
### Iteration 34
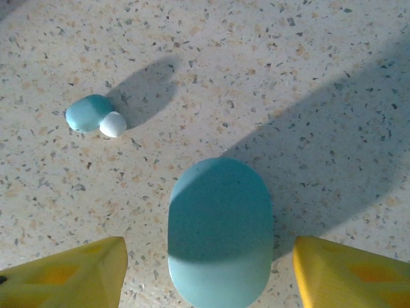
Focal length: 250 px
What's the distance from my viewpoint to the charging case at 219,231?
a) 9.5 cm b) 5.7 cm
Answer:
a
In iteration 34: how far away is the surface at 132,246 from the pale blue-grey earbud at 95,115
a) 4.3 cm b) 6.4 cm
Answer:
b
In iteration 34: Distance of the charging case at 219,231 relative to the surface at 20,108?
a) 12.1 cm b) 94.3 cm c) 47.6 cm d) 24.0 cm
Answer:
a

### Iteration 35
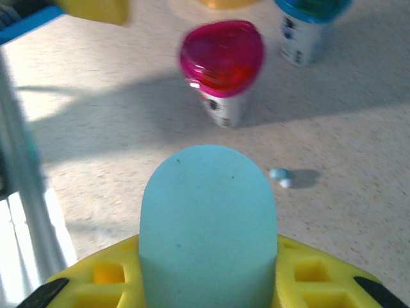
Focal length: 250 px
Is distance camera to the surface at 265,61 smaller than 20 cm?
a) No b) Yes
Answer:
a

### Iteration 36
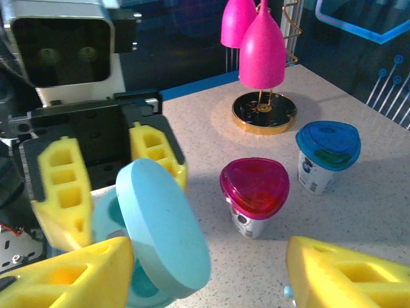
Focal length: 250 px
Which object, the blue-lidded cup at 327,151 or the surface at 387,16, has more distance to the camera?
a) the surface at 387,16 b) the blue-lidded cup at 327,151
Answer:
a
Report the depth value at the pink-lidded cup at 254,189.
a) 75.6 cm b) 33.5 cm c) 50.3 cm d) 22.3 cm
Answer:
b
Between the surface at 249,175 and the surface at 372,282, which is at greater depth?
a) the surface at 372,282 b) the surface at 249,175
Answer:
b
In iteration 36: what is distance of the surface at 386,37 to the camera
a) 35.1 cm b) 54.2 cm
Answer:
b
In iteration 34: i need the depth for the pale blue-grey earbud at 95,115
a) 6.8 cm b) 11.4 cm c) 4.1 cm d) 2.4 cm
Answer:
b

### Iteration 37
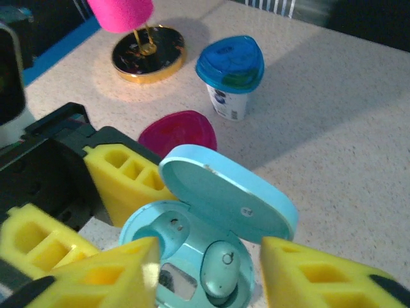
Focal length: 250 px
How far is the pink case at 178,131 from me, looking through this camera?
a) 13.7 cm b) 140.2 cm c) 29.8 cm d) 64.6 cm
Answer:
c
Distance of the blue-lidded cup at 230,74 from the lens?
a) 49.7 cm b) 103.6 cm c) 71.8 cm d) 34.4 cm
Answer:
d

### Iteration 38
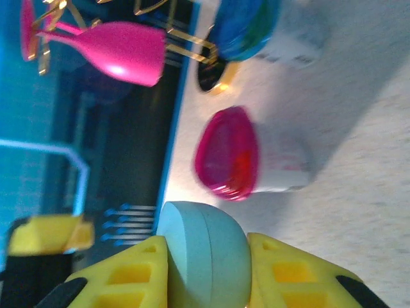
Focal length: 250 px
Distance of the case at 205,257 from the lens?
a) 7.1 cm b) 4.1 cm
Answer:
a
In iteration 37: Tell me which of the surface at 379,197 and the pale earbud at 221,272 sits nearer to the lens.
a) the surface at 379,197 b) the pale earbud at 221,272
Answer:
b
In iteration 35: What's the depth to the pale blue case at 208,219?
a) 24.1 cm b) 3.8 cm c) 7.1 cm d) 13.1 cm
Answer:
c
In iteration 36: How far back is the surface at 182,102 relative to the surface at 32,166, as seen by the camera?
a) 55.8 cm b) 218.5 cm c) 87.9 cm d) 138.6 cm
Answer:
a
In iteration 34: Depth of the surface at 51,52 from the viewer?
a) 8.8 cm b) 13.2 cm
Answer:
b
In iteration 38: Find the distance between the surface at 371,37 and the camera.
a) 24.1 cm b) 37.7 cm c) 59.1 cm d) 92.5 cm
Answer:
a
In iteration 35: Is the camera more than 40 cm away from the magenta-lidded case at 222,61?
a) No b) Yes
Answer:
a
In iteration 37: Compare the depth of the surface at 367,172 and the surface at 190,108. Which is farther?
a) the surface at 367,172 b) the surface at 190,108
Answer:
b
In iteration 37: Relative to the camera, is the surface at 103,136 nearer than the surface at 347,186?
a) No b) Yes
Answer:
b
